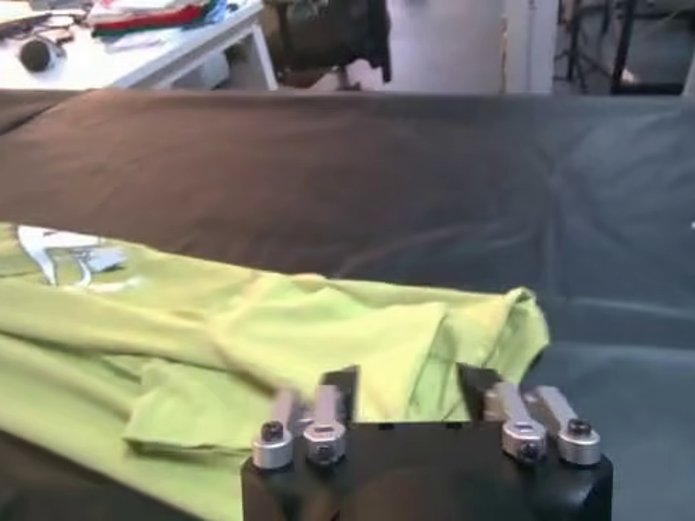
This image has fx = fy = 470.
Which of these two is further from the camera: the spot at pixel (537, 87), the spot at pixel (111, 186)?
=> the spot at pixel (537, 87)
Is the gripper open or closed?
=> The gripper is open.
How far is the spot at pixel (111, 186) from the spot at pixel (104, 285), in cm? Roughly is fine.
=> 23 cm
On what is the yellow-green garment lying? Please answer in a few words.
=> On a dark cloth-like surface
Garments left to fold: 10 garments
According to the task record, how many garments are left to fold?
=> There are 10 garments left to fold.
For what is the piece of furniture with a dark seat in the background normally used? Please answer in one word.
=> Sitting
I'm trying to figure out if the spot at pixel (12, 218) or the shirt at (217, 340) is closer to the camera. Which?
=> the shirt at (217, 340)
